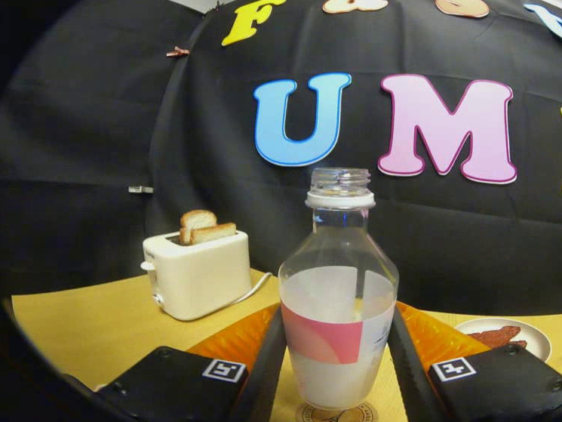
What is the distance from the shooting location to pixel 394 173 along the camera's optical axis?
49.6 cm

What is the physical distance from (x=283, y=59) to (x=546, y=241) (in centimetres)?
93.0

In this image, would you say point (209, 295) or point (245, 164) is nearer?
point (209, 295)

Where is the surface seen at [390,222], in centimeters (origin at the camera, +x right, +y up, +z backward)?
(24.2, -3.1, -51.3)

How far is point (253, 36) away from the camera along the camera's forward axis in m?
0.705

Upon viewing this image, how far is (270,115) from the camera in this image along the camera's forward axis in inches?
26.37

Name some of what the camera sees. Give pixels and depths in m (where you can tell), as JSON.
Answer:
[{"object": "bottle", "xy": [339, 300], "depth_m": 0.095}, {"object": "coaster", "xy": [336, 420]}]

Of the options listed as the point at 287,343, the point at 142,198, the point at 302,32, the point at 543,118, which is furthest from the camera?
the point at 142,198

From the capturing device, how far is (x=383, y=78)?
1.588 feet

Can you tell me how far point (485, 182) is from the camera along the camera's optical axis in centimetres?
38.5

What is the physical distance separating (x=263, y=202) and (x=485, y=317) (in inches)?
25.10

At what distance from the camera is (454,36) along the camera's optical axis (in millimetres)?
358

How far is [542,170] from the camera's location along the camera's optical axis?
11.75 inches

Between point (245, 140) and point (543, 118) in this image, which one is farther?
point (245, 140)

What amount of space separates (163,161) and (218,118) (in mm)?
359

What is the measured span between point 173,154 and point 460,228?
1.030 meters

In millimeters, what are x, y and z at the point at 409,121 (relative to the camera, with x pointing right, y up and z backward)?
(278, 234, -463)

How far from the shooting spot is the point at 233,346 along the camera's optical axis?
0.097 metres
